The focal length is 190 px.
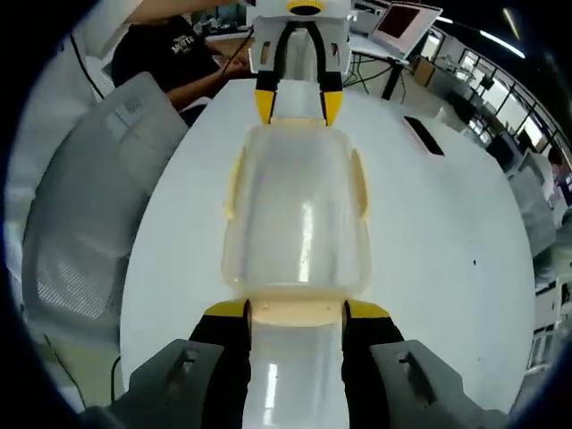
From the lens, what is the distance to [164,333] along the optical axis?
15.8 cm

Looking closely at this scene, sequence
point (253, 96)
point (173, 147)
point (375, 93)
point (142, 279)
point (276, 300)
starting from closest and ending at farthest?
point (276, 300), point (142, 279), point (173, 147), point (253, 96), point (375, 93)

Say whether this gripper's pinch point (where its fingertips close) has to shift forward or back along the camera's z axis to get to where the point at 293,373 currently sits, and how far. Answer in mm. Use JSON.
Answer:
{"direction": "forward", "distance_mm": 30}

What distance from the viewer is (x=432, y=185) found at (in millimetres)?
301

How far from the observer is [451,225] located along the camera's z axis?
26.3 cm

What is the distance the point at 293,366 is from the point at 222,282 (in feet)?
0.417

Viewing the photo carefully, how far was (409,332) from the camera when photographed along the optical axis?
181 mm

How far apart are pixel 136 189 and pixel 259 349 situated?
0.304 metres

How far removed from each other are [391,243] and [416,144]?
292mm

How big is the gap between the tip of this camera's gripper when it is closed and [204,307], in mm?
135

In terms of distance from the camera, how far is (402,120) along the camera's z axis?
404mm

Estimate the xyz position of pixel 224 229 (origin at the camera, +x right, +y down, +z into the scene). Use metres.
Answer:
(-0.086, 0.015, 0.228)

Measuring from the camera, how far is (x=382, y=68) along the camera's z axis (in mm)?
550

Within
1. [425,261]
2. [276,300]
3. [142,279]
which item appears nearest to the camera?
[276,300]

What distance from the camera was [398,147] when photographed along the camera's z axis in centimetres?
33.8

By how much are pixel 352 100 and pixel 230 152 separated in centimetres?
35.3

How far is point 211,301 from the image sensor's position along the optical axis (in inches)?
7.35

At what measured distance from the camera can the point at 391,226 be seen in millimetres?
250

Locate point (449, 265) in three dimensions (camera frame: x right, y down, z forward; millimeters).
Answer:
(257, 80, 227)

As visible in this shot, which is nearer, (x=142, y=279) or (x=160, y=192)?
(x=142, y=279)

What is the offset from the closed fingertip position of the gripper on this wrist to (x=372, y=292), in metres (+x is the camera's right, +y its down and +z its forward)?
(0.086, 0.037, 0.078)

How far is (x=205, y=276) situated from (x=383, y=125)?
0.461 metres

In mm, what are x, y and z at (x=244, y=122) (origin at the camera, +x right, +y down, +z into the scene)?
(-95, -184, 328)

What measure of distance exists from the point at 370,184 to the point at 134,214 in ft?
1.289

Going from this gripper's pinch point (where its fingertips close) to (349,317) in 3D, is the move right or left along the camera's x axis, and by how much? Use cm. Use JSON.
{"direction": "right", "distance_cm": 1.8}

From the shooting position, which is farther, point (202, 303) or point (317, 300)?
point (202, 303)

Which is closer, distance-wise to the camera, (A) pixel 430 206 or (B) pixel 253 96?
(A) pixel 430 206
